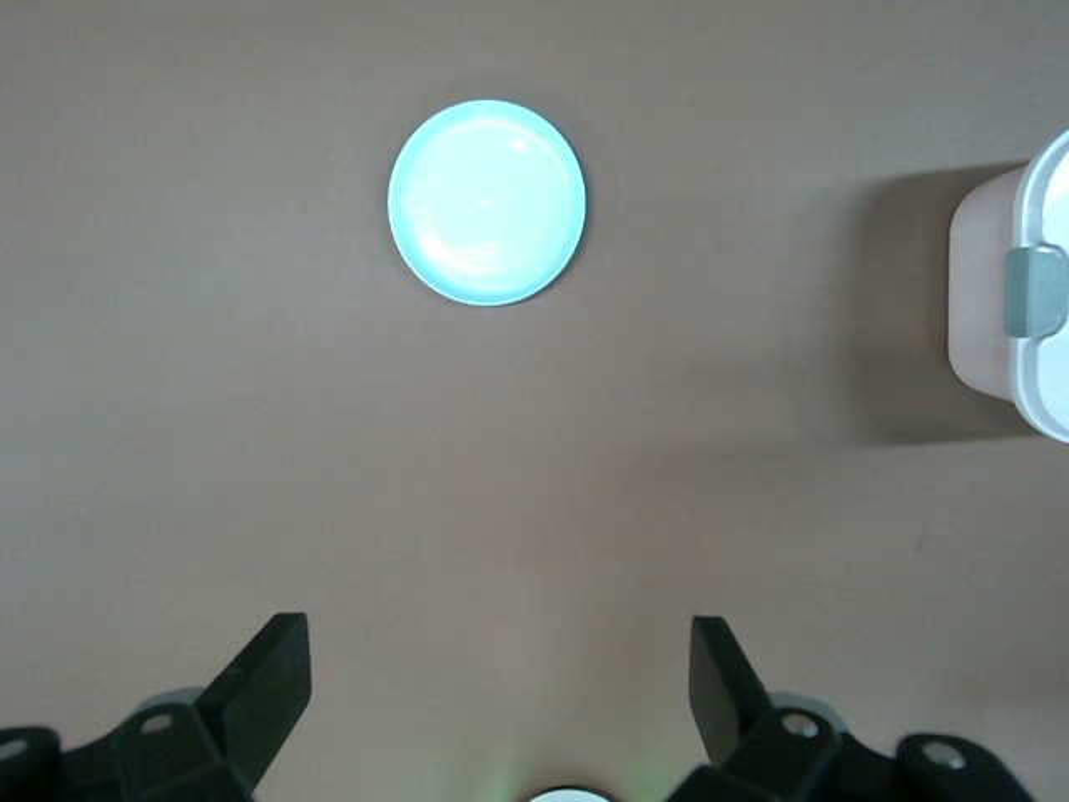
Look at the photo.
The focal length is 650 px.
What would you say the width of the empty light-blue plate located at <486, 204> is?
18.7 centimetres
Estimate how far from the lens the empty light-blue plate located at <486, 204> is.
61.3 centimetres
What distance separates the box located at <1021, 286> from the camera?
46.6 centimetres
